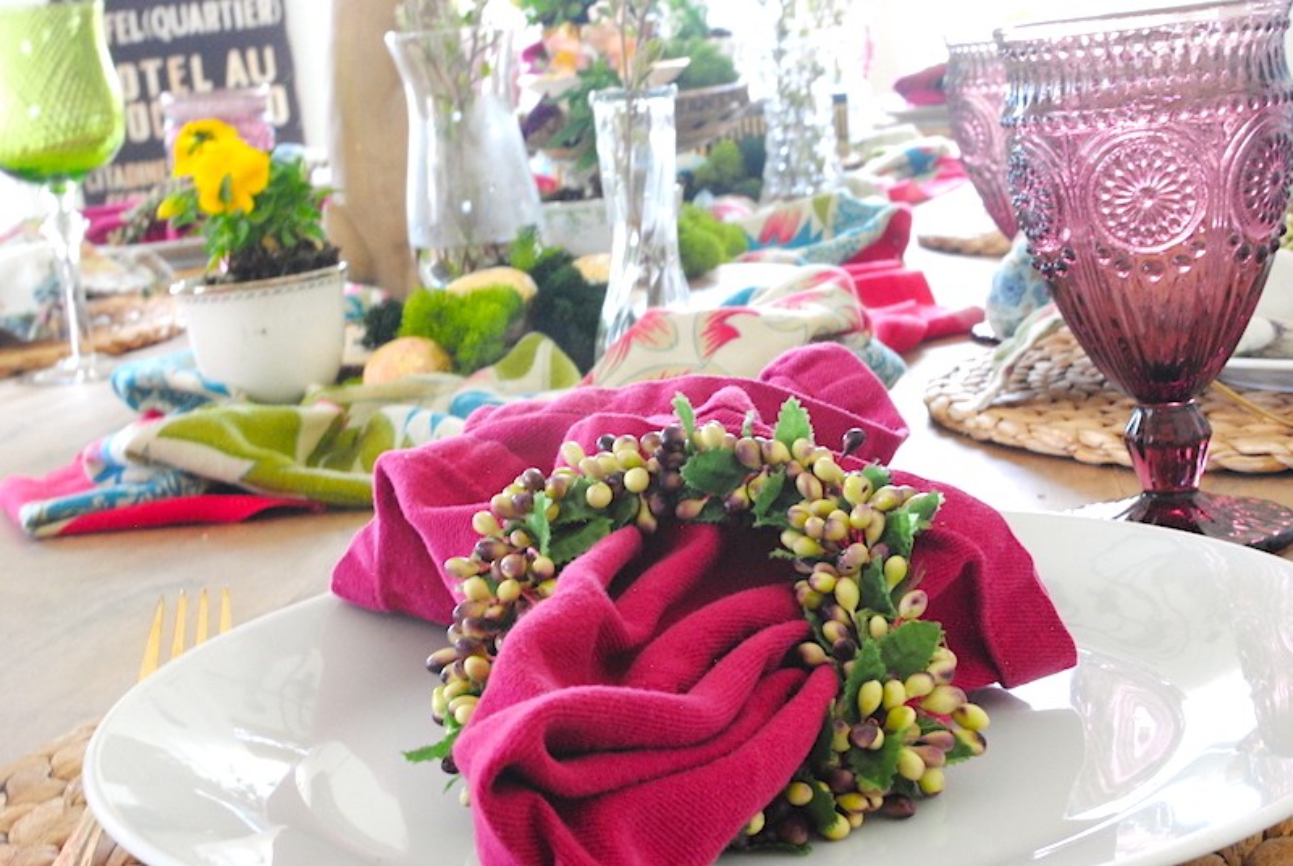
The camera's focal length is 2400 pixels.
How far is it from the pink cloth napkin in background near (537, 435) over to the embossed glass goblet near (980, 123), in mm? 345
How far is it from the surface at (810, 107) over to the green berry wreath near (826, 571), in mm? 760
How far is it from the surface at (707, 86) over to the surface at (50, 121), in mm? 349
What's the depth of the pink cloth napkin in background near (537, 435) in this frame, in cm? 61.5
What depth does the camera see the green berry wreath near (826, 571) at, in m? 0.527
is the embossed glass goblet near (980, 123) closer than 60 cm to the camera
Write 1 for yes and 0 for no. 0
